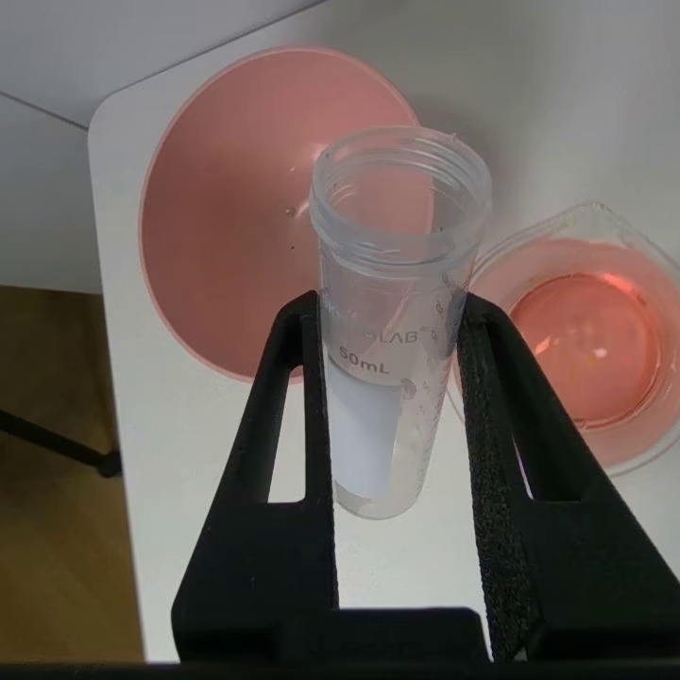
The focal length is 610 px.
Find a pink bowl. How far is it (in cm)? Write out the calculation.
Pixel: (295, 97)
Edges: (169, 327), (336, 53)
Apparent size = √((336 − 169)² + (327 − 53)²) = 321 px
Physical size ≈ 14.5 cm
Depth = focal length × physical size / apparent size = 610 × 14.5 / 321 = 27.6 cm
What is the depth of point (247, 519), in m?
0.078
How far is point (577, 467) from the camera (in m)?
0.083
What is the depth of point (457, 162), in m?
0.109
